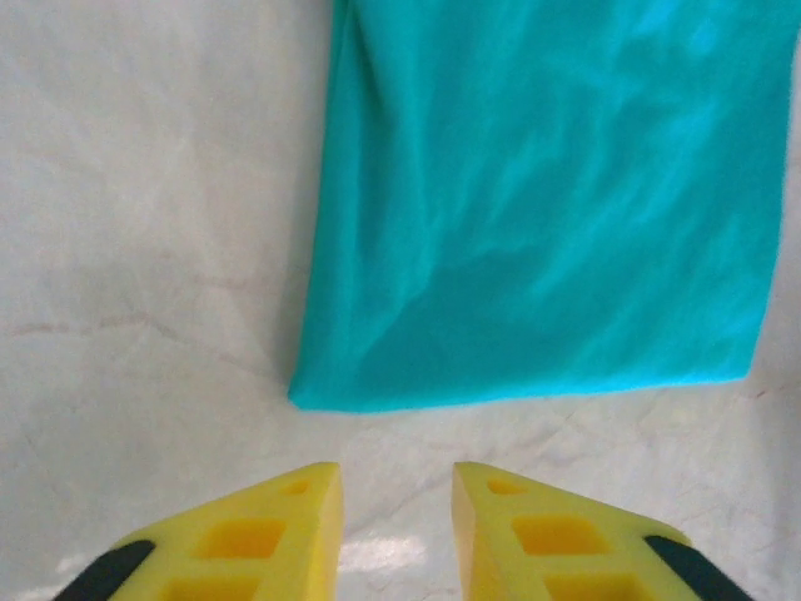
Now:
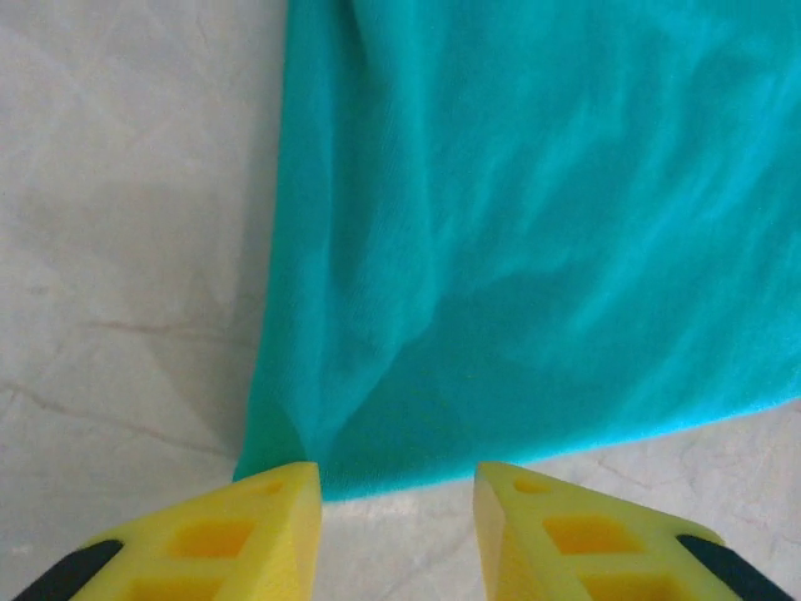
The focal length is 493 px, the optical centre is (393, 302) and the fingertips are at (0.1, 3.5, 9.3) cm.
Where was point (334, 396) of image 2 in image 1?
[360, 331]
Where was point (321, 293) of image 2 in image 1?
[350, 257]
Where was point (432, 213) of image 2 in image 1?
[427, 208]
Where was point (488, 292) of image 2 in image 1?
[468, 265]
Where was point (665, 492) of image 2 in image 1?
[625, 453]
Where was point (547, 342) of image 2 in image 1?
[513, 305]
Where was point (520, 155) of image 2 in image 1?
[487, 170]
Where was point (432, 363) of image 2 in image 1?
[426, 318]
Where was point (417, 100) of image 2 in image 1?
[411, 132]
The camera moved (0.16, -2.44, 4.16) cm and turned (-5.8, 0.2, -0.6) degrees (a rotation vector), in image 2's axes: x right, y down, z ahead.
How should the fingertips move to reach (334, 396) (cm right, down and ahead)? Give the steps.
In image 1: (360, 331)
Lens distortion: small
Without the rotation = (360, 331) rotated by (5.8, -0.2, 0.6) degrees = (358, 281)
Shift in y = 281 - 396 = -115 px
Pixels from centre = 281 - 302 = -21 px
Depth = (focal length · move down - pixels from centre · move ahead) / shift = (493 · (-2.44) - (-21) · 4.16) / (-115) = (-1202.92 - (-87.36)) / (-115) = -1115.56 / (-115) = 9.7 cm
Right of the camera = (x - centre x) · depth / focal length = (334 - 393) · 9.7 / 493 = -1.2 cm
Down from the camera = (y - centre y) · depth / focal length = (396 - 302) · 9.7 / 493 = 1.8 cm
Offset = (right, down, depth) - fingertips = (-1.2, 1.8, 9.7) - (0.1, 3.5, 9.3) = (-1.3, -1.7, 0.4) cm
Between the fingers? maybe
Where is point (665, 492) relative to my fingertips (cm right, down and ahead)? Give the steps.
In image 1: (625, 453)
Lens distortion: small
Without the rotation = (625, 453) rotated by (5.8, -0.2, 0.6) degrees = (616, 402)
Shift in y = 402 - 492 = -90 px
Pixels from centre = 402 - 302 = 100 px
Depth = (focal length · move down - pixels from centre · move ahead) / shift = (493 · (-2.44) - 100 · 4.16) / (-90) = (-1202.92 - 416) / (-90) = -1618.92 / (-90) = 18.0 cm
Right of the camera ≈ 10.1 cm
Down from the camera ≈ 7.0 cm
Offset = (right, down, depth) - fingertips = (10.1, 7.0, 18.0) - (0.1, 3.5, 9.3) = (10.0, 3.5, 8.7) cm
Between the fingers? no
